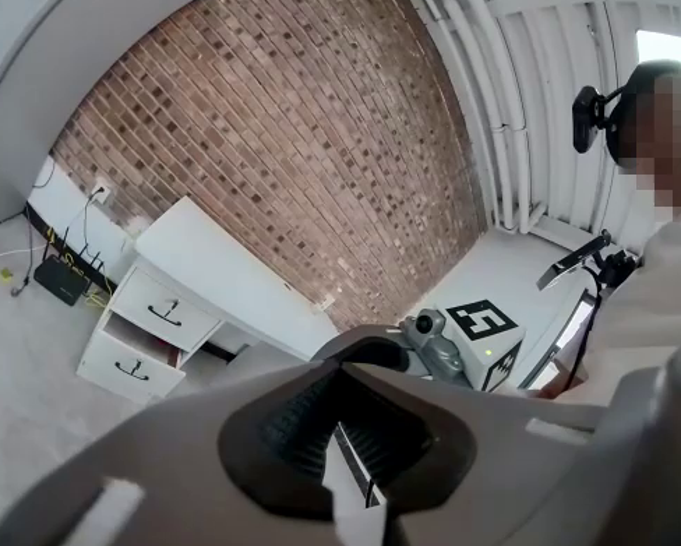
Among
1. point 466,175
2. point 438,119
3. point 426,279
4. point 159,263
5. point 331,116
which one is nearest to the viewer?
point 159,263

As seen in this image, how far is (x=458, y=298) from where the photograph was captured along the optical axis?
6.045 feet

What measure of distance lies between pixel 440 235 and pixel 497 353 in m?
1.793

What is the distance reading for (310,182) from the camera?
109.4cm

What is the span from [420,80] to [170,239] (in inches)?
63.80

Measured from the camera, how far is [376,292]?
172.2cm

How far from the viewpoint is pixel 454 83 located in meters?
1.074

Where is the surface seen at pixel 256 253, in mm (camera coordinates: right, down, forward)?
(-486, -111, 1159)

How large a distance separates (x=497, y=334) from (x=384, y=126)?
4.363 feet

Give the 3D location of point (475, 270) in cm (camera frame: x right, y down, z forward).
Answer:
(132.3, -1.8, 187.8)

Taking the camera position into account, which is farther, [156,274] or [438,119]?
[438,119]

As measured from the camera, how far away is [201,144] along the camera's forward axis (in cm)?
78.6

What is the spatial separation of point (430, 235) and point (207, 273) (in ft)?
5.314

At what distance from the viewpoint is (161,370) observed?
0.575 m

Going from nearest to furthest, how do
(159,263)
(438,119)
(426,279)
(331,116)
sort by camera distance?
1. (159,263)
2. (331,116)
3. (438,119)
4. (426,279)

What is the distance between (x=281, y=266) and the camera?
1.260m

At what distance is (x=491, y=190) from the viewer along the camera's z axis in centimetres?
156.6

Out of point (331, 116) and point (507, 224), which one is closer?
point (331, 116)

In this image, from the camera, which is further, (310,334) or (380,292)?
(380,292)

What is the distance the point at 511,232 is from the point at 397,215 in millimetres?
1275

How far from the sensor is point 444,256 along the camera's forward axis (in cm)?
188.4

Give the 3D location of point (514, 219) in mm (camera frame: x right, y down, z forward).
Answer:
(1611, -475, 1602)

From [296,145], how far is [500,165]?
1505mm
